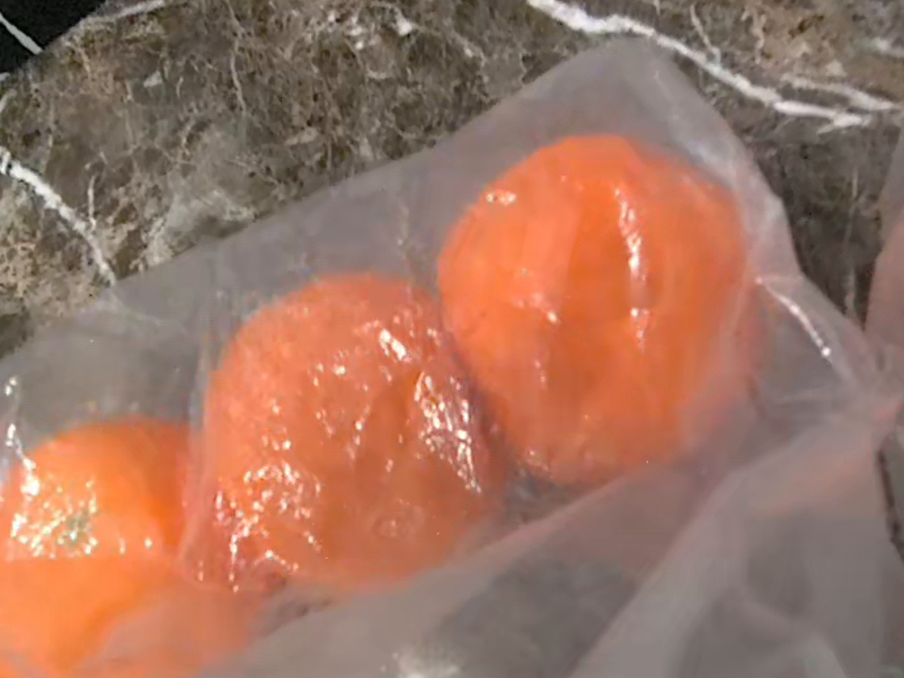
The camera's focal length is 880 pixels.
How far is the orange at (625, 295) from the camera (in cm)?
17.4
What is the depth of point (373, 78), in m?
0.32
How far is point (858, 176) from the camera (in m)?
0.24
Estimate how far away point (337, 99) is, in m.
0.32
